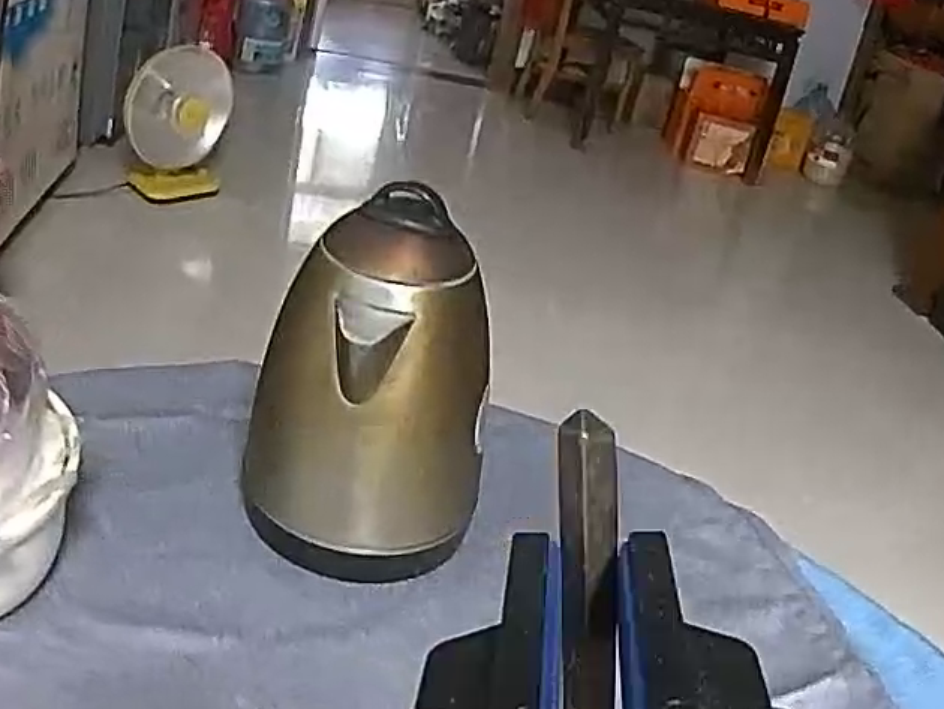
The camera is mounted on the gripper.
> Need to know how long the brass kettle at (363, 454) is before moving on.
23.9 centimetres
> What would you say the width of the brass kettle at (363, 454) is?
13.2 centimetres
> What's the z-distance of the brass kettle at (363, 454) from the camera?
50.4 centimetres
